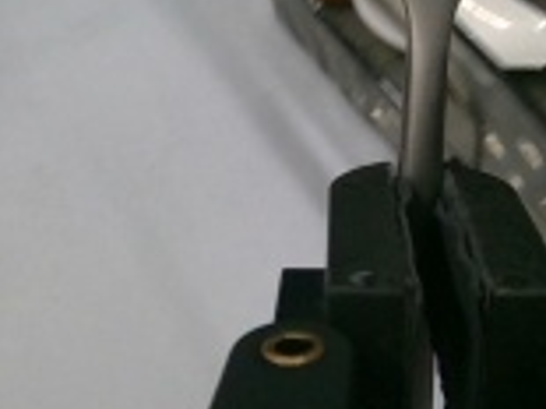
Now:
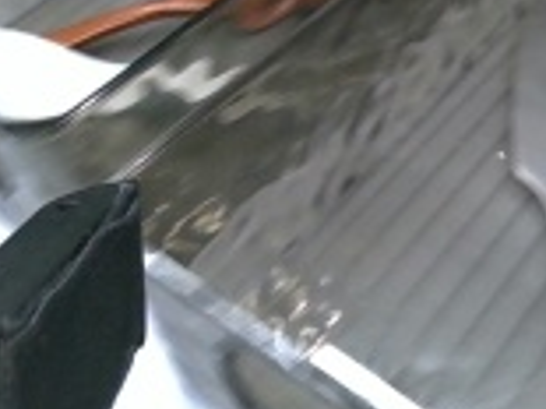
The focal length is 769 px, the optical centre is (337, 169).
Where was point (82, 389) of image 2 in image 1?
on the gripper
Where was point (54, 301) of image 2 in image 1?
on the gripper
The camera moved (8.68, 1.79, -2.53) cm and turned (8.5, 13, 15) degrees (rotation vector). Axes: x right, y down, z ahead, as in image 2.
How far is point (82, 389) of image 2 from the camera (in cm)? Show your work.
Match in image 1: it moves with the camera, so can't triangulate
Depth by eye ≈ 7.6 cm
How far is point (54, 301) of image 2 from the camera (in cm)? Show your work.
Match in image 1: it moves with the camera, so can't triangulate
Depth by eye ≈ 6.9 cm
